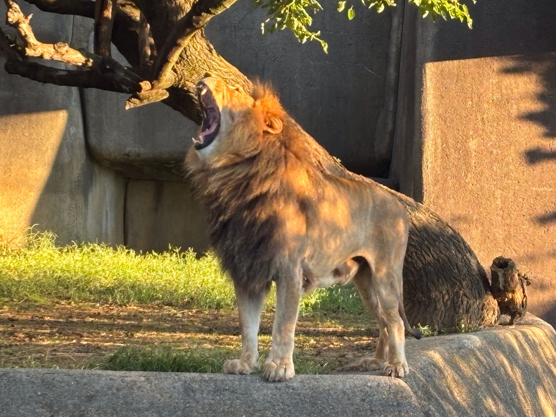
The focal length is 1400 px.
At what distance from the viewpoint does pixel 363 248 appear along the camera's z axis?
752 centimetres

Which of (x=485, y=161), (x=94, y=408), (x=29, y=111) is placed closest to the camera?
(x=94, y=408)

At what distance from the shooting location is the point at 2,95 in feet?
56.2

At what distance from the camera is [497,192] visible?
13.9 metres

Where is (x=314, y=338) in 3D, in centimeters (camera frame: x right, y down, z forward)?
(28, 102, 1097)

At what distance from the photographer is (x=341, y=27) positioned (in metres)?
17.5

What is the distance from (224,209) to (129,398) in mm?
1347

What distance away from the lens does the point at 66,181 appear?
17.4 m

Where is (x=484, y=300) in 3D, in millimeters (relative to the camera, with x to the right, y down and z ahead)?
(1657, 739, 11195)

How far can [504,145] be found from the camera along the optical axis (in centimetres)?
1387

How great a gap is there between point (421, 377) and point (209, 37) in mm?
11206

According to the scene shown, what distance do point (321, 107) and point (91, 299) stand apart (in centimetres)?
547

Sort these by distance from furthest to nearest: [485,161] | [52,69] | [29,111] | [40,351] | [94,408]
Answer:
[29,111] → [485,161] → [52,69] → [40,351] → [94,408]

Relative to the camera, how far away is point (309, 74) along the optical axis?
57.9ft

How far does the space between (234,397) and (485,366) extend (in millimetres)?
2998

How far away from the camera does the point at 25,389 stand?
5.92 meters

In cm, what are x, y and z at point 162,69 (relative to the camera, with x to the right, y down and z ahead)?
(-80, -96, 965)

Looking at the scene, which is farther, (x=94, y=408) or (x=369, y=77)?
(x=369, y=77)

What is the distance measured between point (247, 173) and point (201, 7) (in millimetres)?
1915

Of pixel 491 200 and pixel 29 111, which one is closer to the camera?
pixel 491 200

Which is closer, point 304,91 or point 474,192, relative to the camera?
point 474,192

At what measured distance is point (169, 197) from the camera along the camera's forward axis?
64.4 feet

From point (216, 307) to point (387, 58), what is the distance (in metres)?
5.30
